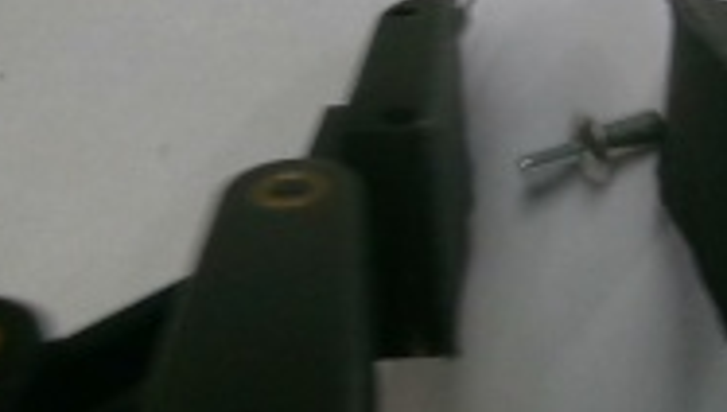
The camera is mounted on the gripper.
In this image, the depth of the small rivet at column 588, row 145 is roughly 10.5 cm.
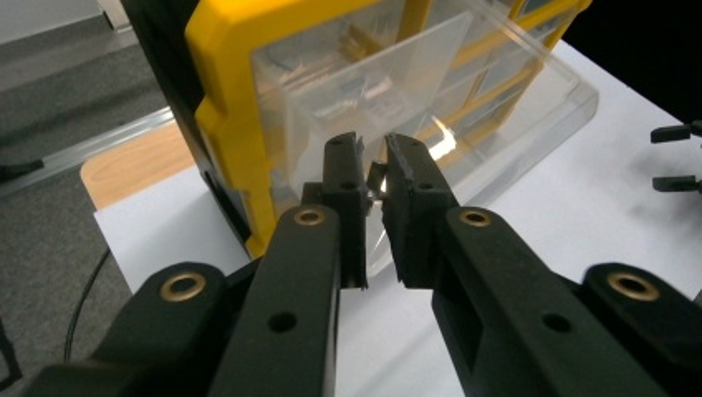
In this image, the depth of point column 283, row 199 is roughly 26.8 cm.
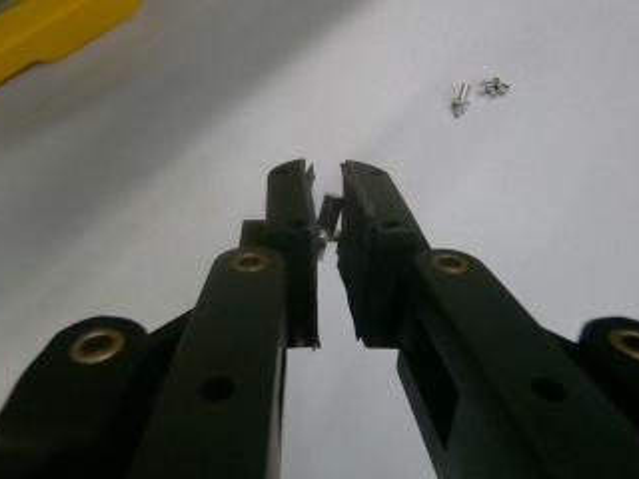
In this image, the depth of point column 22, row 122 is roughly 19.3 cm.
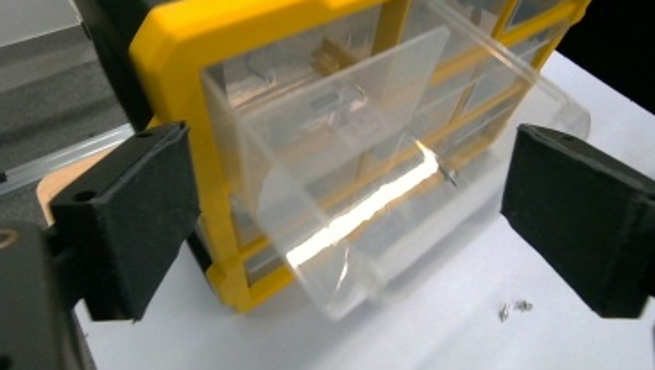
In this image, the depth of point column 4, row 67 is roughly 142.7 cm.
